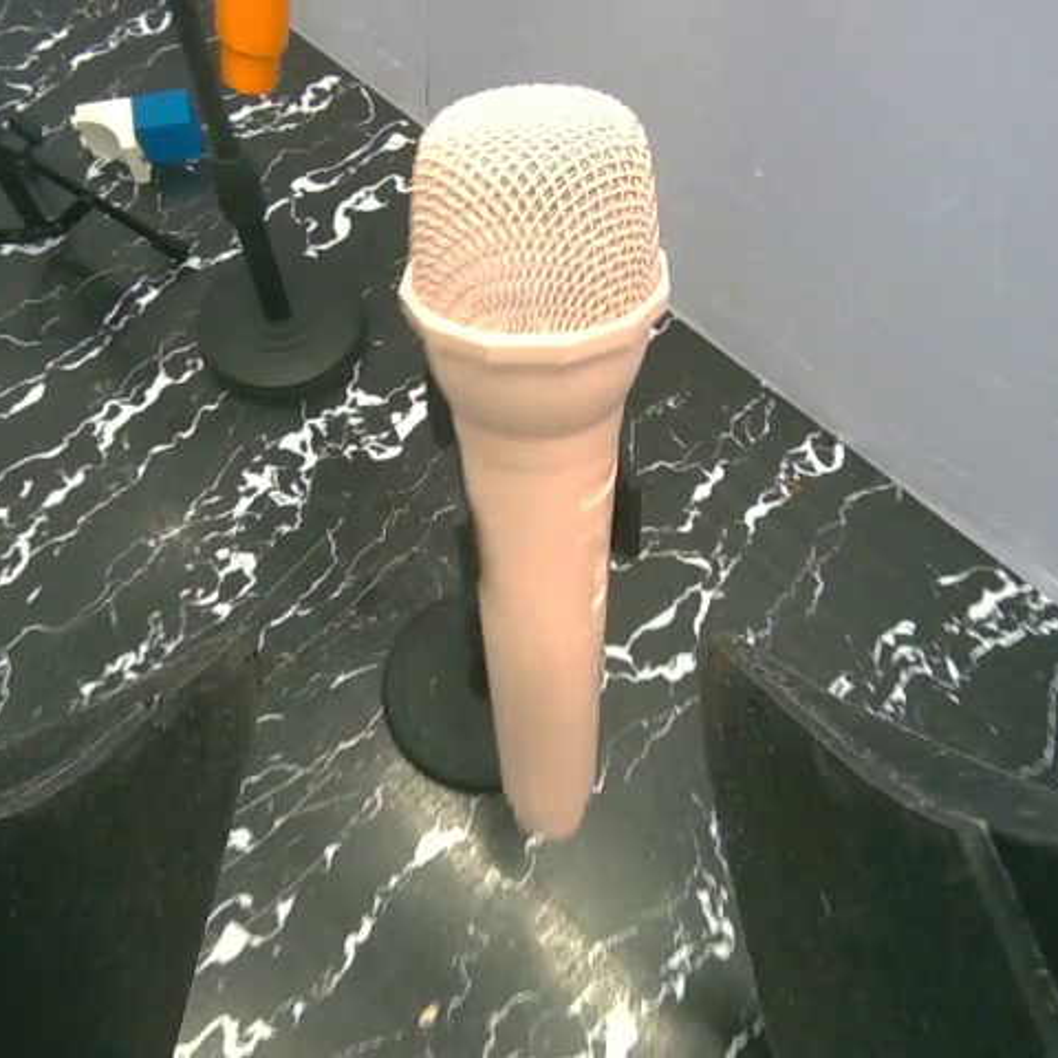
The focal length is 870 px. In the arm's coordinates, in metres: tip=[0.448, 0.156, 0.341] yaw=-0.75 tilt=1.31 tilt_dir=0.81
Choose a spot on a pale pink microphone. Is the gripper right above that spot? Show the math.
Pale pink microphone: pixel (534, 292)
Spot straight below the gripper: (462, 851)
Offset right in the image ≈ 0.009 m
Offset up in the image ≈ 0.051 m
Image right, in the arm's axes = (cos(yaw), sin(yaw)) = (cos(-0.75), sin(-0.75)) = (0.732, -0.682)
Image up, in the arm's axes = (-sin(yaw), cos(yaw)) = (0.682, 0.732)
Move = offset right × image right + offset up × image up = 0.009 × (0.732, -0.682) + 0.051 × (0.682, 0.732) = (0.041, 0.031) m
New position = tip + move = (0.448, 0.156) + (0.041, 0.031) = (0.489, 0.187) m
Distance to move = √(0.041² + 0.031²) = 0.051 m
Lined up (within 0.02 m)? 0.051 ≥ 0.02, so no
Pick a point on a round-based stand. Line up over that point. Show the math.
Round-based stand: pixel (435, 710)
Spot straight below the gripper: (462, 851)
Offset right in the image ≈ -0.016 m
Offset up in the image ≈ 0.071 m
Image right, in the arm's axes = (cos(yaw), sin(yaw)) = (cos(-0.75), sin(-0.75)) = (0.732, -0.682)
Image up, in the arm's axes = (-sin(yaw), cos(yaw)) = (0.682, 0.732)
Move = offset right × image right + offset up × image up = -0.016 × (0.732, -0.682) + 0.071 × (0.682, 0.732) = (0.037, 0.063) m
New position = tip + move = (0.448, 0.156) + (0.037, 0.063) = (0.485, 0.219) m
Distance to move = √(0.037² + 0.063²) = 0.073 m
Lined up to begin with (within 0.02 m)? 0.073 ≥ 0.02, so no
